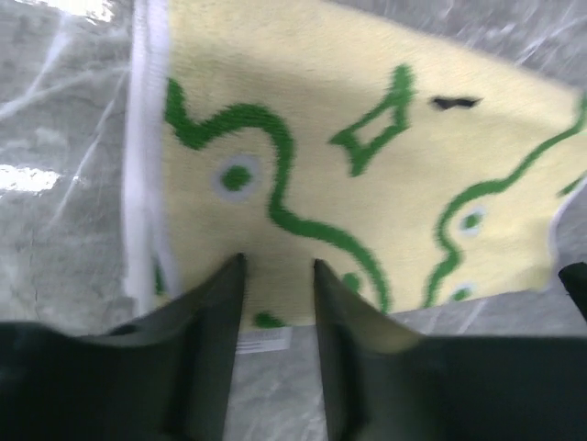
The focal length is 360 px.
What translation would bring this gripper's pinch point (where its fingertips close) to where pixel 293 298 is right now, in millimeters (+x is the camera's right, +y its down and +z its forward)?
(7, 15, 9)

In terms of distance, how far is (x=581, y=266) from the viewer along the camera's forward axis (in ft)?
0.688

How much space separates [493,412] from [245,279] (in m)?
0.123

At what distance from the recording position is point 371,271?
168 millimetres

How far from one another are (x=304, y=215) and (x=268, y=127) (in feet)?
0.129

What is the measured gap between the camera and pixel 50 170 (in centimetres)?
12.1

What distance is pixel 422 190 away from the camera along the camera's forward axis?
0.564ft

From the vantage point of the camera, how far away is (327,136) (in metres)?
0.140

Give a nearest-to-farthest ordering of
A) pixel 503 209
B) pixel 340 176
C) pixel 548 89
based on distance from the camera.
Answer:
1. pixel 340 176
2. pixel 548 89
3. pixel 503 209

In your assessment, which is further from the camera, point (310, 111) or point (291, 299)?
point (291, 299)

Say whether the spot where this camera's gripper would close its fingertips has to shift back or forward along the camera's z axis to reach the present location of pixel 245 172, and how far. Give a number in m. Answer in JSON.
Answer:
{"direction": "back", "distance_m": 0.019}

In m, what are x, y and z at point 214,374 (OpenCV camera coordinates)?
(-0.022, 0.043, 0.102)

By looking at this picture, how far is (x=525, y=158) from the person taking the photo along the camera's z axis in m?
0.189

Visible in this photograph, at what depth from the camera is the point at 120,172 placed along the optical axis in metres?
0.130

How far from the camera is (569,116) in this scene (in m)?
0.183

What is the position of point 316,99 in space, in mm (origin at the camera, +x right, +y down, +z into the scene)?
(9, -45, 131)

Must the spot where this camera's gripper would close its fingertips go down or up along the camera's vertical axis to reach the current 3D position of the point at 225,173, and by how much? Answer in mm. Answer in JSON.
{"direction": "up", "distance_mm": 35}

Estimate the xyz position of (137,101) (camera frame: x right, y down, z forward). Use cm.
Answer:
(-5.3, -4.1, 12.1)

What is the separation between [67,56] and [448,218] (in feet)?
0.576

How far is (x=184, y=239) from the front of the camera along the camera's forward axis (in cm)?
13.3

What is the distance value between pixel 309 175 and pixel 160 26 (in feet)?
0.235

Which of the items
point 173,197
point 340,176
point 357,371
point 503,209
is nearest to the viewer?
point 357,371

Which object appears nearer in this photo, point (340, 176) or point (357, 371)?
point (357, 371)

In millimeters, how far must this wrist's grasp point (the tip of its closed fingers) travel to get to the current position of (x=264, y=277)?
7

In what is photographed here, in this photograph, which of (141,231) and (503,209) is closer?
(141,231)

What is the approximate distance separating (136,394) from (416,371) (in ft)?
0.143

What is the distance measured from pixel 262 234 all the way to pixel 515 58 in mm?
164
